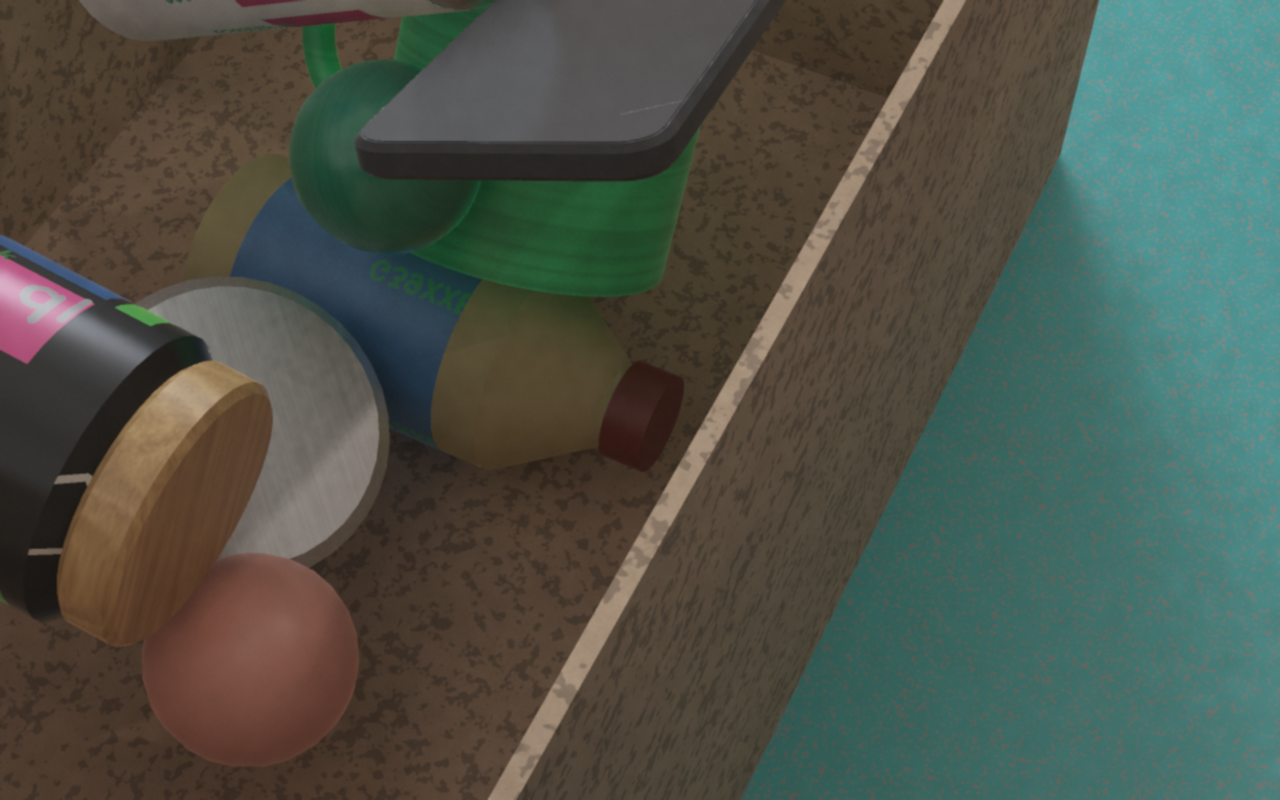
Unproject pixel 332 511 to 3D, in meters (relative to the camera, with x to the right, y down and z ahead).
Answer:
(-0.082, 0.030, 0.510)

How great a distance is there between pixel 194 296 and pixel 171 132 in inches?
6.71

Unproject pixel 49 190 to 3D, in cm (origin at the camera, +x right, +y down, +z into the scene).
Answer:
(-19.8, -7.0, 63.6)

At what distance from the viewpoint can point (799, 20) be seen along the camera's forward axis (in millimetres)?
654

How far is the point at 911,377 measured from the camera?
52.3 centimetres

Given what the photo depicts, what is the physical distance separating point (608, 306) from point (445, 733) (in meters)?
0.155

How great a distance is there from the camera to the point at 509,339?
535 millimetres

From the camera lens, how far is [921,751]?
21.03 inches

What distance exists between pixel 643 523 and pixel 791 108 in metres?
0.173

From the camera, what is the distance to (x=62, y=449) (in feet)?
1.331

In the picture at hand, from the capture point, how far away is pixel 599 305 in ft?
2.025

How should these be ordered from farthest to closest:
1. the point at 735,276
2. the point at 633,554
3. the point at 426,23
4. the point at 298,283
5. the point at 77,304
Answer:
1. the point at 735,276
2. the point at 298,283
3. the point at 426,23
4. the point at 77,304
5. the point at 633,554

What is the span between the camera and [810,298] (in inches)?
14.15

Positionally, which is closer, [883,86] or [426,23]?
[426,23]

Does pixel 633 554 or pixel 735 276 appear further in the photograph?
pixel 735 276

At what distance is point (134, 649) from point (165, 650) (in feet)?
0.323

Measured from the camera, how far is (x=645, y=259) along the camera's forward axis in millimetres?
539
